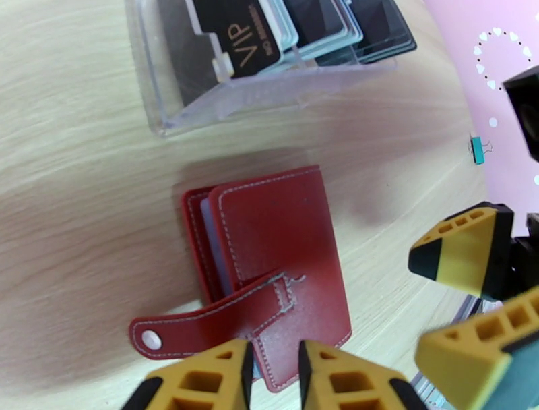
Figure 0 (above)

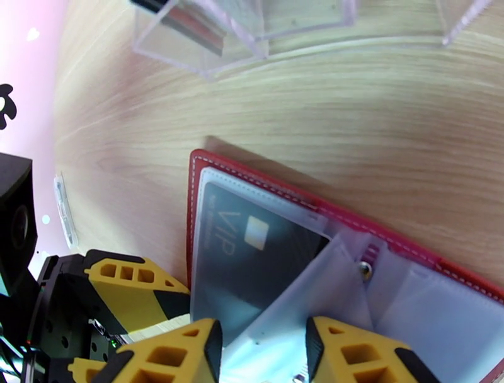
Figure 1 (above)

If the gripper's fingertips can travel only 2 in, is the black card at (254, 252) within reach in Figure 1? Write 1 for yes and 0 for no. 1
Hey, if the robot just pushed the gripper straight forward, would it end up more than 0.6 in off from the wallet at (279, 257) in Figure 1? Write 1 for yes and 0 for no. 1
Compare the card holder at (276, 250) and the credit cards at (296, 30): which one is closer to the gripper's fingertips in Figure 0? The card holder
